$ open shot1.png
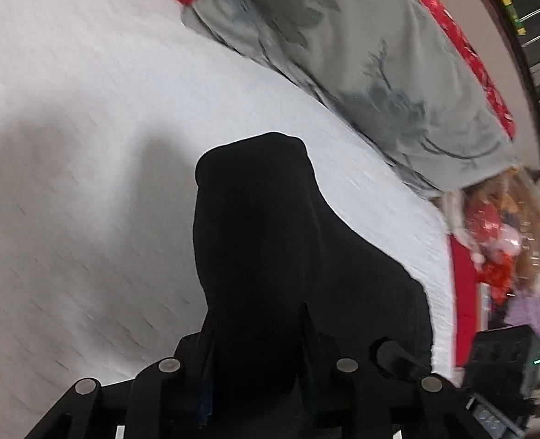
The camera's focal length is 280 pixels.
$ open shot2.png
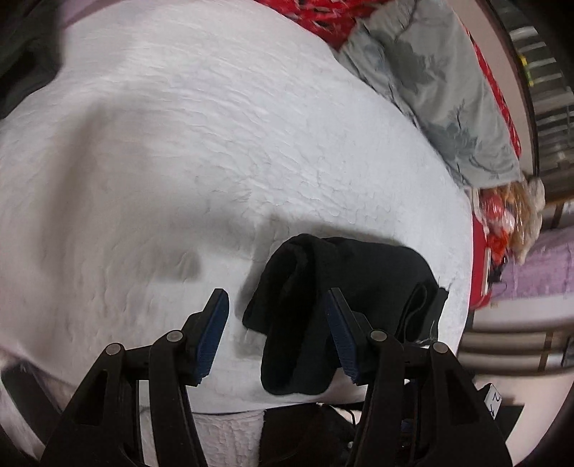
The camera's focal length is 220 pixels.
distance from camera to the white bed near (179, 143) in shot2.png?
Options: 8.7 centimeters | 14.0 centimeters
14.0 centimeters
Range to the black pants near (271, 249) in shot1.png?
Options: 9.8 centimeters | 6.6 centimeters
9.8 centimeters
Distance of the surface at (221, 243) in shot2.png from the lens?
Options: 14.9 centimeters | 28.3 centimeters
14.9 centimeters
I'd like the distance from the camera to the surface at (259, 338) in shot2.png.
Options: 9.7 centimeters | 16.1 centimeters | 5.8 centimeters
16.1 centimeters
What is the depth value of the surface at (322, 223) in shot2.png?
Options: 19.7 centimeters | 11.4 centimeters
19.7 centimeters
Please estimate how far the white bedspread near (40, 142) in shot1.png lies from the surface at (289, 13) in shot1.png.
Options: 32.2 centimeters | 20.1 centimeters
32.2 centimeters
